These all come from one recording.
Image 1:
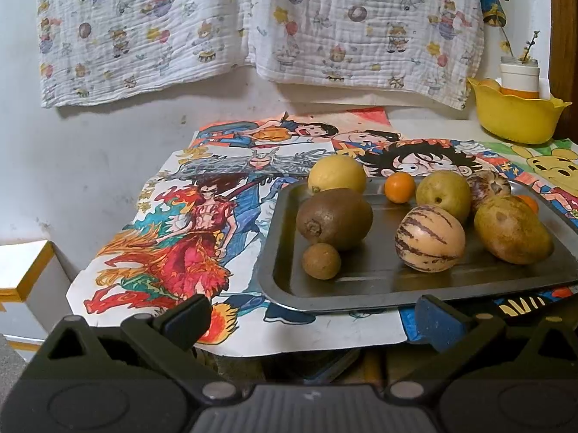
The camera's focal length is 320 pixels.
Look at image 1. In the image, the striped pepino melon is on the right.
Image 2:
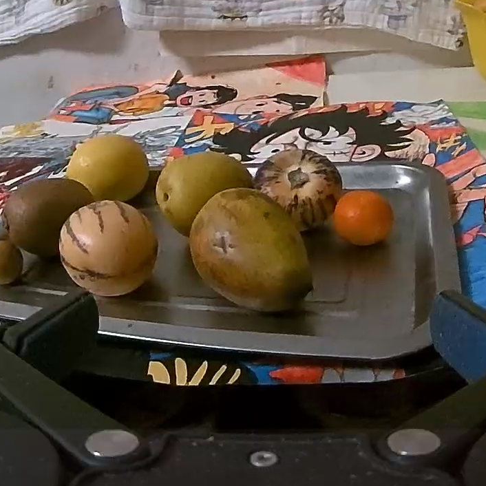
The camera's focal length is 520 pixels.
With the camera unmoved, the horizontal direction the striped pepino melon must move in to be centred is right.
